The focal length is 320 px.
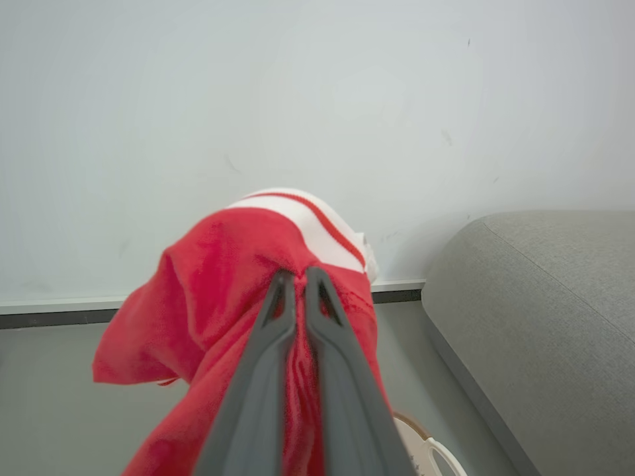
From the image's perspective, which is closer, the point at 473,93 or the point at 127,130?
the point at 127,130

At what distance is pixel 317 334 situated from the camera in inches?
3.11

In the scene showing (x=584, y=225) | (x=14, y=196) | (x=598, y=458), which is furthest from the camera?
(x=584, y=225)

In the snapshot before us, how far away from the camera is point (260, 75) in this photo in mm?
521

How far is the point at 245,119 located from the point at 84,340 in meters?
0.560

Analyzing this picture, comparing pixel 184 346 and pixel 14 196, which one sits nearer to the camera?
pixel 184 346

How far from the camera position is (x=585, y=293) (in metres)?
0.451

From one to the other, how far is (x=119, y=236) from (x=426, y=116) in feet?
2.066

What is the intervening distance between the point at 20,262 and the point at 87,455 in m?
0.377

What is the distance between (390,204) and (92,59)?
1.926 feet

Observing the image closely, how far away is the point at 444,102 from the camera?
630 millimetres

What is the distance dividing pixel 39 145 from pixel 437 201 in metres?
0.764

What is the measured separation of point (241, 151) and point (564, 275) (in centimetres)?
54.0

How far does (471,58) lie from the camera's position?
599mm

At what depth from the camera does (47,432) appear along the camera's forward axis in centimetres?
46.8

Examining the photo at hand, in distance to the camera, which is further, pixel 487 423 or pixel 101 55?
pixel 487 423

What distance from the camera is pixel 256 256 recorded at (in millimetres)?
101

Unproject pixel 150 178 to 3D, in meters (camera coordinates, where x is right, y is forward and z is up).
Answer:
(-0.294, 0.552, 0.106)

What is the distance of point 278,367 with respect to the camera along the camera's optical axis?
2.76 inches

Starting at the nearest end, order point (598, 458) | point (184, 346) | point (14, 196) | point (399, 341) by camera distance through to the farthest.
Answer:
point (184, 346), point (598, 458), point (14, 196), point (399, 341)

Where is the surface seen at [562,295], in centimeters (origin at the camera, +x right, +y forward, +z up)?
(34.1, 46.4, -8.1)

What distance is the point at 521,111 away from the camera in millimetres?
685

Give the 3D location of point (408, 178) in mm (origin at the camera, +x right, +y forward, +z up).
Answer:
(190, 699, 124)
